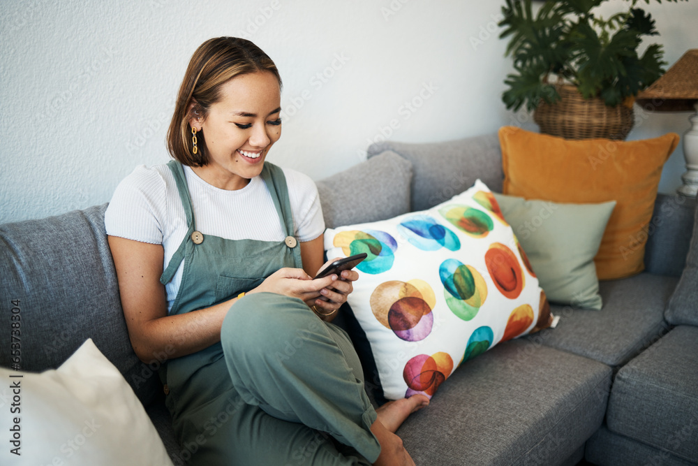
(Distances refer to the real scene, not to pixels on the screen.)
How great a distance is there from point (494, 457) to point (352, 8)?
4.74 feet

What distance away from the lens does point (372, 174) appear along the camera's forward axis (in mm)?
1568

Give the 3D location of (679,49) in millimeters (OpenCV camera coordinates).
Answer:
(1661, -919, 2525)

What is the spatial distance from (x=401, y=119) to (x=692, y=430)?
53.7 inches

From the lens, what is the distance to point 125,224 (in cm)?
101

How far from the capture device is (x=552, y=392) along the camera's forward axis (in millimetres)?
1229

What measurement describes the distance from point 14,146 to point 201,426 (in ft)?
2.40

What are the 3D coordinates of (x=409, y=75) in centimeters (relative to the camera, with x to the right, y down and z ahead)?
(24, -62, 199)

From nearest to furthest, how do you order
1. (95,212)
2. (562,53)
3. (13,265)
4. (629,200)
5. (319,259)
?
1. (13,265)
2. (95,212)
3. (319,259)
4. (629,200)
5. (562,53)

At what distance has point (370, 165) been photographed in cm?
160

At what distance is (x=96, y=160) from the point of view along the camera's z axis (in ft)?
4.05

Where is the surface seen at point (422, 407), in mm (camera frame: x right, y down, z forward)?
(173, 411, 1184)

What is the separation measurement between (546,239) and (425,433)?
87 cm

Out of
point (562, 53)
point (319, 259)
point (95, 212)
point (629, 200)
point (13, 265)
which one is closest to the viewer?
point (13, 265)

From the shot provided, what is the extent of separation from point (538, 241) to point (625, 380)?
1.70ft

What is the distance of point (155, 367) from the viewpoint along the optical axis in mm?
1092

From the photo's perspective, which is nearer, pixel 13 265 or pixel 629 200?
pixel 13 265

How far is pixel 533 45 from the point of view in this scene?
87.9 inches

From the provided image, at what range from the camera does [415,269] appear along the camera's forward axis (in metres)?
1.26

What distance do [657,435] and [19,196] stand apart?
1.64 metres

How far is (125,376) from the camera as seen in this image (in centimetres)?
103

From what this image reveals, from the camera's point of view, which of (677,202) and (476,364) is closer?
(476,364)
